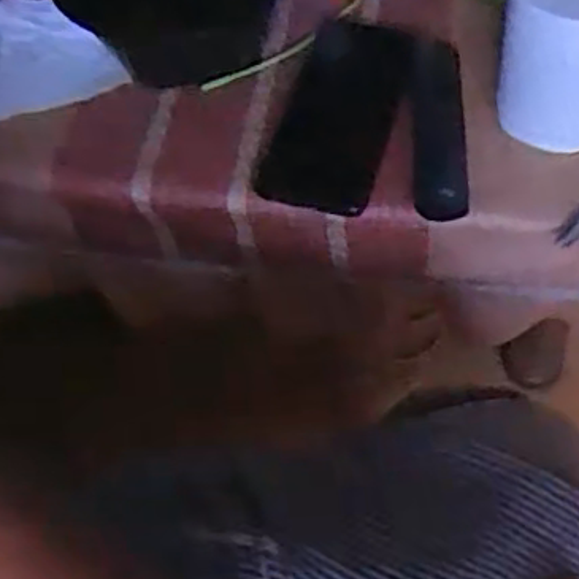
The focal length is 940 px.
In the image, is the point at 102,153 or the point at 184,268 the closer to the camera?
the point at 102,153

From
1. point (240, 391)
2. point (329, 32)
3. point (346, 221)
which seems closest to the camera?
point (346, 221)

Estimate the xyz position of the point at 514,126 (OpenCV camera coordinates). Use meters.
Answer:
(0.149, -0.108, 0.610)

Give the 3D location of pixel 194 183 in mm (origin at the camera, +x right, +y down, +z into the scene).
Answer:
(-63, -71, 634)

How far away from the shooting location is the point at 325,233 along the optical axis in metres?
0.639

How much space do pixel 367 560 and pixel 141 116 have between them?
1.112 feet

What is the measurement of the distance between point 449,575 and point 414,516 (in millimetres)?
32

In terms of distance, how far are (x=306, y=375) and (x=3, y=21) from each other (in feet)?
1.212

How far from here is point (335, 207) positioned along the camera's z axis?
0.608 metres

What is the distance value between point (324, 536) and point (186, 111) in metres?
0.324

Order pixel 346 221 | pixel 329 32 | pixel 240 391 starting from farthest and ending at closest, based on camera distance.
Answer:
pixel 240 391, pixel 329 32, pixel 346 221

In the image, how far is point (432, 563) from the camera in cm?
46.6

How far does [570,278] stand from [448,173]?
0.117 meters

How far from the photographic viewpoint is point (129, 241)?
709 mm

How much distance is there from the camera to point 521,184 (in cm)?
60.8

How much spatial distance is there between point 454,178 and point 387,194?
45 mm

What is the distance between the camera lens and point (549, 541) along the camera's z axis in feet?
1.552

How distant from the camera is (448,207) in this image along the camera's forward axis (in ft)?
1.978

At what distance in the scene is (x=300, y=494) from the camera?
0.484 meters

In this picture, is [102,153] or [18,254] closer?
[102,153]

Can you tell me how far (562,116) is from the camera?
58.5 centimetres

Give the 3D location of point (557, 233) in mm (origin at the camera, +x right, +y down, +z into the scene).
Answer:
(173, -35, 596)

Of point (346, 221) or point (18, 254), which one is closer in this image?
point (346, 221)
